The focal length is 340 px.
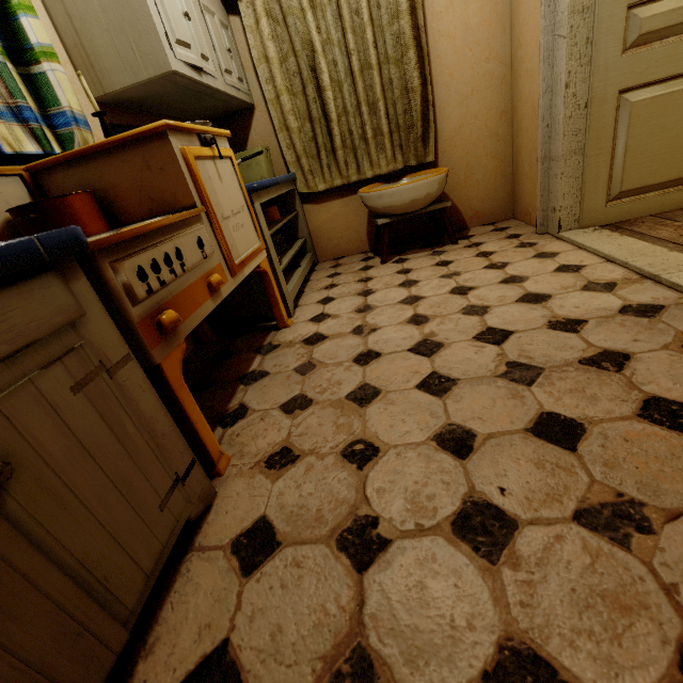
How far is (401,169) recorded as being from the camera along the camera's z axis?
9.52 feet

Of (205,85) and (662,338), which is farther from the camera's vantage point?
(205,85)

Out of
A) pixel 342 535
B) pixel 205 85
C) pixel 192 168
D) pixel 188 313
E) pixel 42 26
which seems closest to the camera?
pixel 342 535

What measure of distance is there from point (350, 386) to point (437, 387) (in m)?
0.34

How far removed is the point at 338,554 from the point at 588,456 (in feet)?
2.20

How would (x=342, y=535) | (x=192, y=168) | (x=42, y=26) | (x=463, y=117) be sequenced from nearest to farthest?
(x=342, y=535) < (x=192, y=168) < (x=42, y=26) < (x=463, y=117)

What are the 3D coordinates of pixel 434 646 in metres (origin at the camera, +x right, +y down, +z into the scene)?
(0.17, 0.55, 0.62)

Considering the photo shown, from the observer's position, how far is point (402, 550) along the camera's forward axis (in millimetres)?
777

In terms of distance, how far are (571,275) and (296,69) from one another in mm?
2464

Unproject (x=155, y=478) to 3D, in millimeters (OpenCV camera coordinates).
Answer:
(-448, 330, 822)

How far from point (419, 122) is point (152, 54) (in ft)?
6.15

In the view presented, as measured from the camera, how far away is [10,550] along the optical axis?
1.65 ft

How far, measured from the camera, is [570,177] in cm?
214

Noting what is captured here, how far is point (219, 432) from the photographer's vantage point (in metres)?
1.33

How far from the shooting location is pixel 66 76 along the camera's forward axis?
1.48m

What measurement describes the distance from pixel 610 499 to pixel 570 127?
7.17 feet

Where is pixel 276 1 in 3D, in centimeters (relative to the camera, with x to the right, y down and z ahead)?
(-46, -241, 243)

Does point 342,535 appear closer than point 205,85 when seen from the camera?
Yes

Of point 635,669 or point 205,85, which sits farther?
point 205,85

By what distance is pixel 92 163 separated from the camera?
1248 mm

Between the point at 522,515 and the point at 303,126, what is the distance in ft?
9.91

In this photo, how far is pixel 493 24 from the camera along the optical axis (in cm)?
244

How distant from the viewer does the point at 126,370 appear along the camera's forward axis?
0.80 meters
